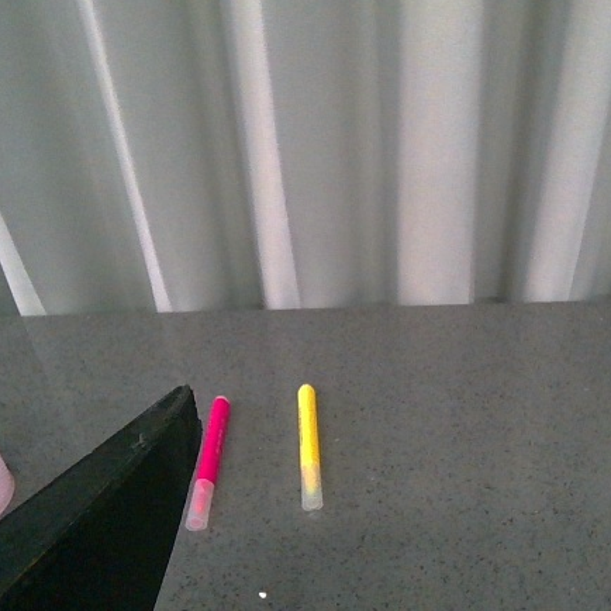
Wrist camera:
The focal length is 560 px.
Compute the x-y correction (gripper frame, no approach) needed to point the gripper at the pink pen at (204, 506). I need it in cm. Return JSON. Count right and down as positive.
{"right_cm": -13.4, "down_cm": 28.5}
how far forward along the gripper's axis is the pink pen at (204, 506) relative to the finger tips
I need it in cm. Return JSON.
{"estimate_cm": 20.0}
